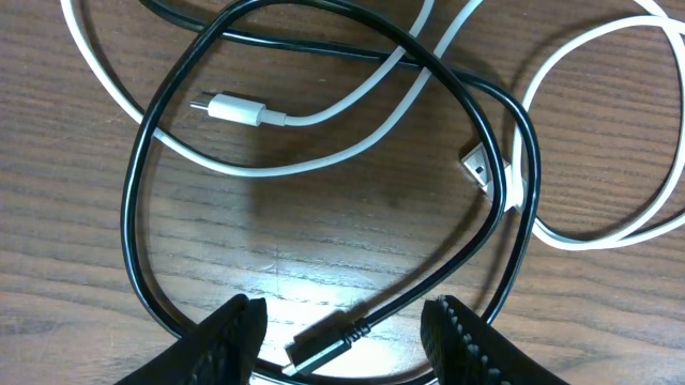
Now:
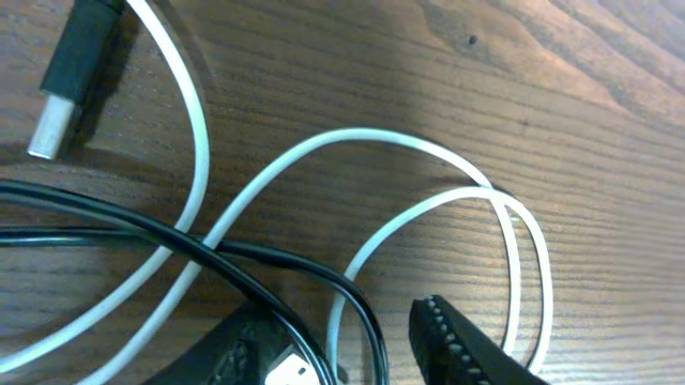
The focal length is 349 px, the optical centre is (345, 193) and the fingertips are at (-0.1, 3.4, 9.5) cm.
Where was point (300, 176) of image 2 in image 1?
[496, 7]
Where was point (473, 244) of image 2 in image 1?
[648, 74]
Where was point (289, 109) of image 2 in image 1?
out of view
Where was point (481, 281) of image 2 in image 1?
[654, 110]
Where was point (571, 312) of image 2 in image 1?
out of view
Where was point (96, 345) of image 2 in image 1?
[358, 126]
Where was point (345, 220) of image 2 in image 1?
[527, 45]
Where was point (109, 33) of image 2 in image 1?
out of view
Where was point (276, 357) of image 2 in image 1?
[466, 154]
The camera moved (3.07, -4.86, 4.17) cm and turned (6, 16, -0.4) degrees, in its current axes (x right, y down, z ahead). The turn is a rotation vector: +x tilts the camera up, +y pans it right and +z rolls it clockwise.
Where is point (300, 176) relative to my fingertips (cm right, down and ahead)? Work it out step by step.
Same point in image 1: (496, 7)
Lens distortion: small
Corrected for the turn = (496, 7) rotated by (-6, -16, 0.4) degrees = (387, 64)
Disparity in y = 64 - 176 = -112 px
Pixels from centre = 64 - 193 = -129 px
Depth = (focal length × move down - pixels from centre × move ahead) / disparity = (349 × (-4.86) - (-129) × 4.17) / (-112) = (-1696.14 - (-537.93)) / (-112) = -1158.21 / (-112) = 10.3 cm
Right of the camera = (x - centre x) × depth / focal length = (300 - 345) × 10.3 / 349 = -1.3 cm
Down from the camera = (y - centre y) × depth / focal length = (176 - 193) × 10.3 / 349 = -0.5 cm
From the fingertips = (right, down, depth) - fingertips = (-1.3, -0.5, 10.3) - (-0.1, 3.4, 9.5) = (-1.2, -3.9, 0.8) cm
Between the fingers? no
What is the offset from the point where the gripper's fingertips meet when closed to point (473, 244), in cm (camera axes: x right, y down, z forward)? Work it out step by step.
Same point in image 1: (648, 74)
Lens distortion: small
Corrected for the turn = (648, 74) rotated by (-6, -16, 0.4) degrees = (503, 131)
Disparity in y = 131 - 244 = -113 px
Pixels from centre = 131 - 193 = -62 px
Depth = (focal length × move down - pixels from centre × move ahead) / disparity = (349 × (-4.86) - (-62) × 4.17) / (-113) = (-1696.14 - (-258.54)) / (-113) = -1437.6 / (-113) = 12.7 cm
Right of the camera = (x - centre x) × depth / focal length = (473 - 345) × 12.7 / 349 = 4.7 cm
Down from the camera = (y - centre y) × depth / focal length = (244 - 193) × 12.7 / 349 = 1.9 cm
From the fingertips = (right, down, depth) - fingertips = (4.7, 1.9, 12.7) - (-0.1, 3.4, 9.5) = (4.8, -1.5, 3.2) cm
Between the fingers? no
